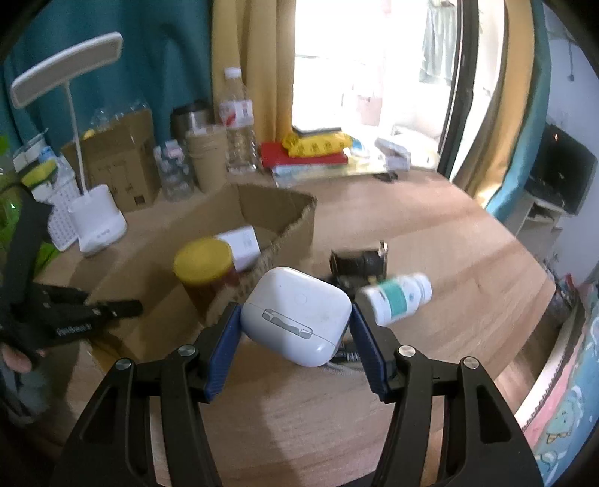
camera to the surface at (283, 248) distance pls
Answer:
20.8 cm
Can you estimate how far the white block at (243, 244) is from the white-and-teal bottle at (396, 295)?
Answer:
16.9 cm
At what distance from the camera does the white block at (243, 244) appear?
Answer:
25.5 cm
Compare the depth of the table at (449, 239) and the yellow-lidded can at (204, 262); which is closer to the camera?
Answer:
the yellow-lidded can
